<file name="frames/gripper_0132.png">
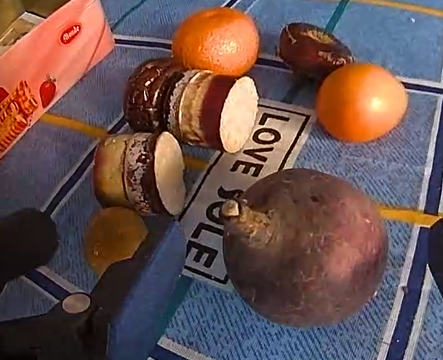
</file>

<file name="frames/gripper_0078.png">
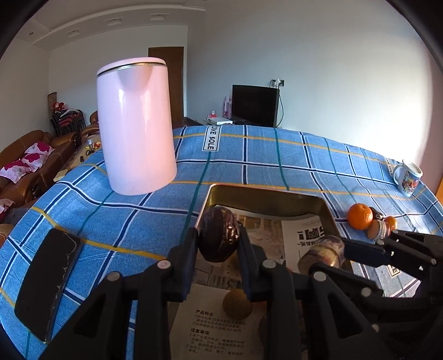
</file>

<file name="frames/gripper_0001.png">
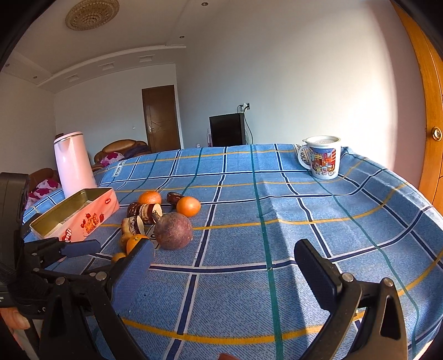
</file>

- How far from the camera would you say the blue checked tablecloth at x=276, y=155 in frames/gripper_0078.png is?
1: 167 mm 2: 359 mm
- 2
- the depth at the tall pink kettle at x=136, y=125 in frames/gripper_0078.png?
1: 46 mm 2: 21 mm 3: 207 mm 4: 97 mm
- 3
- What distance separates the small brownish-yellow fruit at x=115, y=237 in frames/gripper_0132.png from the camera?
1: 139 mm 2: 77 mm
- 1
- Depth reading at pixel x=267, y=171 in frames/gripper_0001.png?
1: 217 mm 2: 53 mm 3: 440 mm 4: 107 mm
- 3
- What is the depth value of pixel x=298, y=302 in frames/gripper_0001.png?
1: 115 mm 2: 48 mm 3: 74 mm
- 1
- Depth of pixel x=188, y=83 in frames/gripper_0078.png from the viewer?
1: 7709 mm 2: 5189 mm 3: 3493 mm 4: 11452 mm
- 3
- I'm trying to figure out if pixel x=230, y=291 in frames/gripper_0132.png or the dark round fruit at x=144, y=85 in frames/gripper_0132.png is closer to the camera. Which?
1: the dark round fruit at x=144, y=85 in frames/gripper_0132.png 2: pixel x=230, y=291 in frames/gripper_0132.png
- 2
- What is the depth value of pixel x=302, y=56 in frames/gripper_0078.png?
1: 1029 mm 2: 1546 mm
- 1
